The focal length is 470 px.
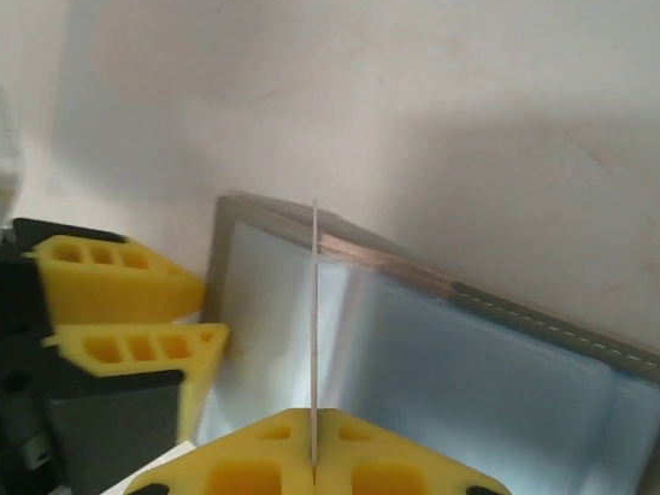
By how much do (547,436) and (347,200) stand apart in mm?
82

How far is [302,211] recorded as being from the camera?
0.16m

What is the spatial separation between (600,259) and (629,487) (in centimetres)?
4.8

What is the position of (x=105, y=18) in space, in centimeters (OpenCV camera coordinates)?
(-12.0, -12.2, 25.0)

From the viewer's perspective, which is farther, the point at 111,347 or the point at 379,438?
the point at 111,347

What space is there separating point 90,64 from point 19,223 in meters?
0.14

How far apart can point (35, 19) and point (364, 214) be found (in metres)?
0.31

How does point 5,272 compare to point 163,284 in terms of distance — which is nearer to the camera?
point 5,272

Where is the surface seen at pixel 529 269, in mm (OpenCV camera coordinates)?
(47, 5, 112)

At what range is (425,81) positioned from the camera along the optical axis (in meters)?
0.13

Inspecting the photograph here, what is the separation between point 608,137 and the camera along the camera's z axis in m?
0.10

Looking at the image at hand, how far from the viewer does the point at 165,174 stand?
21.2 centimetres

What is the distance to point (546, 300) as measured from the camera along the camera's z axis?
0.11 metres

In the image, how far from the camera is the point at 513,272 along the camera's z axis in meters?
0.12

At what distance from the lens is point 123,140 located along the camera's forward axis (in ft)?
0.78

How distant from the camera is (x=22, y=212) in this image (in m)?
0.34

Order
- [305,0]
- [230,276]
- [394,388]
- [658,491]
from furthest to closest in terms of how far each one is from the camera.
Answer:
[230,276] → [305,0] → [394,388] → [658,491]

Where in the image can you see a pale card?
(314, 324)
